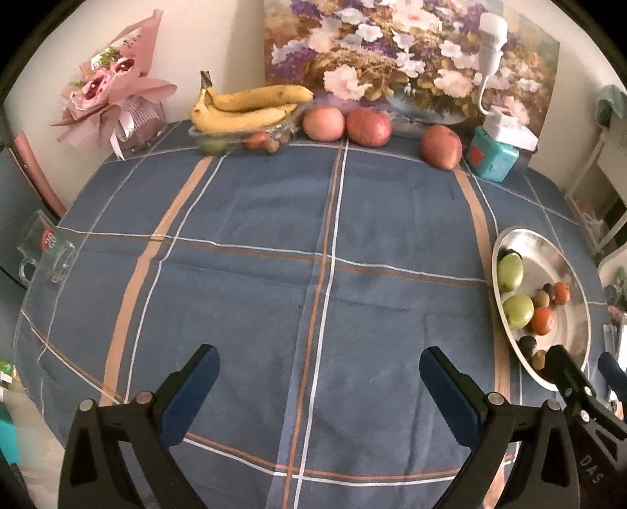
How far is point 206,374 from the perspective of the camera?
0.09m

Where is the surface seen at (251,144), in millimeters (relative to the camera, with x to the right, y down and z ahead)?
(-106, -213, 341)

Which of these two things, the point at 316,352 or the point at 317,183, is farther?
the point at 317,183

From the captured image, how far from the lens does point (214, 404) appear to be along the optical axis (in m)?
0.18

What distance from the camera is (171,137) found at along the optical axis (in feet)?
1.38

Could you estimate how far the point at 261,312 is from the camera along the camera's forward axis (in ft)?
0.74

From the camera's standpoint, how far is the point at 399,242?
0.27 metres

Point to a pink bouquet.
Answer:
(114, 94)

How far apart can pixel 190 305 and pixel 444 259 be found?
0.29 meters

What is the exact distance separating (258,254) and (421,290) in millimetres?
179

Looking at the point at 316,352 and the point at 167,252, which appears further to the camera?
the point at 167,252

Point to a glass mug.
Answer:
(47, 251)

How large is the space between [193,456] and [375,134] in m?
0.48

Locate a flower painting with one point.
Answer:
(392, 59)

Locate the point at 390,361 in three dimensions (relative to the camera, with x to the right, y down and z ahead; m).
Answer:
(0.067, 0.079, 0.204)

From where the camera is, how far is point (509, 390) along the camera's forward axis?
0.18 metres

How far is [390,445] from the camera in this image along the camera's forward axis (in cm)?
16.5

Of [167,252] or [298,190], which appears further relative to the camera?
[298,190]

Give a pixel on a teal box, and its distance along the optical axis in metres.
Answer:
[492, 157], 0.303 metres

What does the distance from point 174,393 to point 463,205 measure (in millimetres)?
378

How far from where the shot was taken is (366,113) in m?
0.33

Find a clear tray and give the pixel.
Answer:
[235,141]
